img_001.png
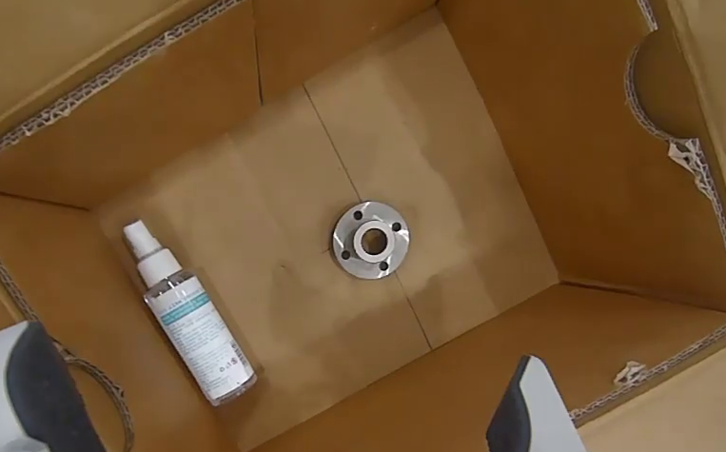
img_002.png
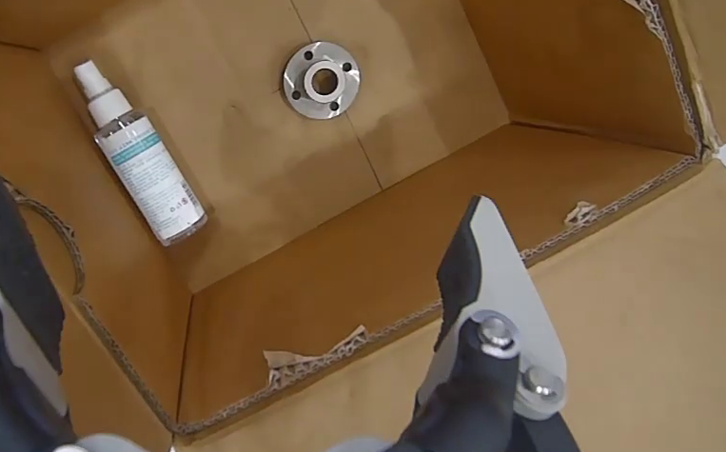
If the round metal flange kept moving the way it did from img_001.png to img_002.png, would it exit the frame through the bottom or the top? The top.
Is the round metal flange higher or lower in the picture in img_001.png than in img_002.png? Lower.
